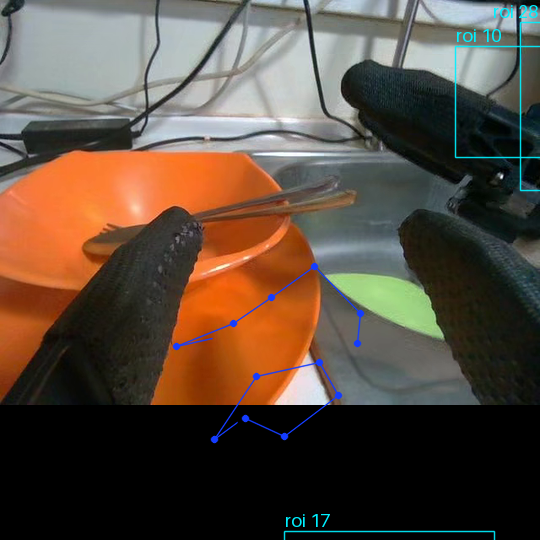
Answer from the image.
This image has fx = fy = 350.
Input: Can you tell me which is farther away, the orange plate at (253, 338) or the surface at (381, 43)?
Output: The surface at (381, 43).
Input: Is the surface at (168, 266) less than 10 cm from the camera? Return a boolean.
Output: True
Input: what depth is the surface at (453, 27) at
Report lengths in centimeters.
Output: Approximately 58.0 cm.
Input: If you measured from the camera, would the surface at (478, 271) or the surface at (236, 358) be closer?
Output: The surface at (478, 271).
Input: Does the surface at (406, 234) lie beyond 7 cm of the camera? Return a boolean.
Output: True
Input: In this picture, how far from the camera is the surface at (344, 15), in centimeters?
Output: Approximately 53.4 cm.
